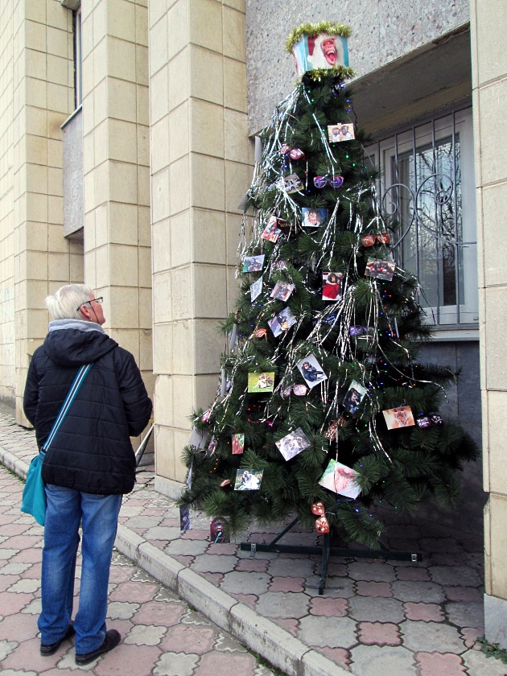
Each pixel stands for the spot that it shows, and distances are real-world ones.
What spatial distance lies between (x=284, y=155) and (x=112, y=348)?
165 centimetres

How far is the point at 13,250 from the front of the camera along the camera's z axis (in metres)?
10.5

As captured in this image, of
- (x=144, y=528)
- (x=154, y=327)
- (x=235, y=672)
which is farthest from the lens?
(x=154, y=327)

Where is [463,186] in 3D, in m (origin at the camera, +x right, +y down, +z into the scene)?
(1.65, -1.19, 4.30)

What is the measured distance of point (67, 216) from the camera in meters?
9.09

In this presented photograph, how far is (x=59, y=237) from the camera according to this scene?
30.3 ft

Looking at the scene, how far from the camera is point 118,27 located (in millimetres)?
6309

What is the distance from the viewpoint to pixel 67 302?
2881 mm

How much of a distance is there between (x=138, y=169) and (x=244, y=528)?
4754 millimetres

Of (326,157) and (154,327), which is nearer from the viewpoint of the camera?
(326,157)

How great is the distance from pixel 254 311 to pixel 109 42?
4543 mm

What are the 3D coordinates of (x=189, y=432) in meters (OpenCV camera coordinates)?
(-0.59, 0.87, 5.02)

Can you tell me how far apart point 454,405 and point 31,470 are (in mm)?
2959

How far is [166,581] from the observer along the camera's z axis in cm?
367

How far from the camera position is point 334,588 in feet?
11.0

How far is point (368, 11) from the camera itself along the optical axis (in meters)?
4.02

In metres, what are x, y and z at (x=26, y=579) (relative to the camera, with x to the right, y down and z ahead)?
(-1.57, 1.67, 3.79)

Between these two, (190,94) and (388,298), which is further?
(190,94)

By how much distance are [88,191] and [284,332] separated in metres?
4.44

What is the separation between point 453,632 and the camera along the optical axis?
2.77 metres

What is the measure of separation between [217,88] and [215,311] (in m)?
2.12

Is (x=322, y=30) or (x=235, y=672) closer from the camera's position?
(x=235, y=672)

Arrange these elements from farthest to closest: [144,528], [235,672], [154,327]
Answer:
[154,327] → [144,528] → [235,672]
